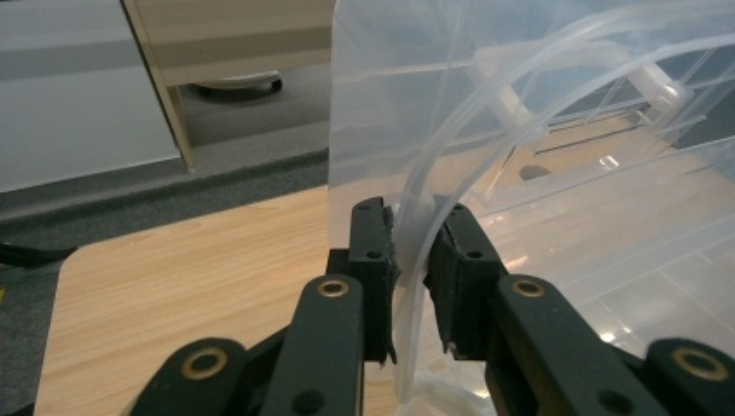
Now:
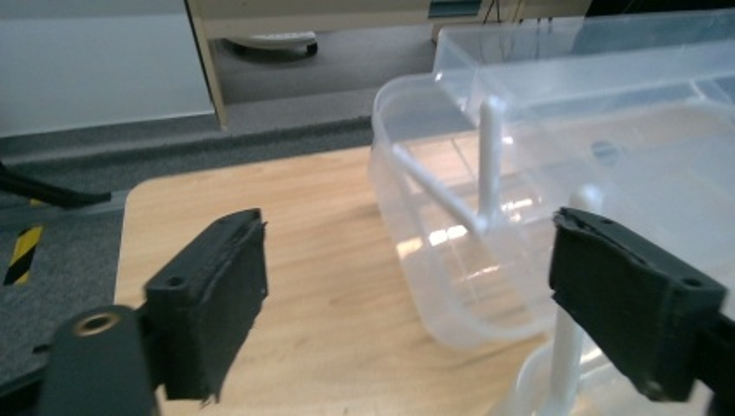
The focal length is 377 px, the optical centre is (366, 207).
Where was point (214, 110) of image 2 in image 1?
[180, 154]
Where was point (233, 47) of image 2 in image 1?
[198, 90]
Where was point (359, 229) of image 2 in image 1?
[292, 276]
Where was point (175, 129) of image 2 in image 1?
[142, 176]
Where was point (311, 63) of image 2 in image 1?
[276, 99]
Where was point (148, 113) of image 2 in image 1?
[113, 163]
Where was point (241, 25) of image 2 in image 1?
[200, 71]
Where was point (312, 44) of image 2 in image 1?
[277, 80]
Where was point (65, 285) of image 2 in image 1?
[28, 348]
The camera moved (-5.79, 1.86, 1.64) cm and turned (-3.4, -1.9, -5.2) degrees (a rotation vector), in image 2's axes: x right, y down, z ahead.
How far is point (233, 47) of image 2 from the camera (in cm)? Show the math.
Same point in image 1: (198, 90)
Lens distortion: small
Corrected for the turn = (198, 90) rotated by (3.4, 1.9, 5.2) degrees = (222, 52)
Shift in x = 222 - 233 = -11 px
Pixels from centre = 222 - 366 = -144 px
Depth = (focal length * move right - pixels from centre * move ahead) / shift = (377 * (-5.79) - (-144) * 1.64) / (-11) = (-2182.83 - (-236.16)) / (-11) = -1946.67 / (-11) = 177.0 cm
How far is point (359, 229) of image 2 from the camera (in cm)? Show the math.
Same point in image 1: (292, 276)
Lens distortion: small
Corrected for the turn = (292, 276) rotated by (3.4, 1.9, 5.2) degrees = (301, 246)
Shift in x = 301 - 359 = -58 px
Pixels from centre = 301 - 366 = -65 px
Depth = (focal length * move right - pixels from centre * move ahead) / shift = (377 * (-5.79) - (-65) * 1.64) / (-58) = (-2182.83 - (-106.6)) / (-58) = -2076.23 / (-58) = 35.8 cm
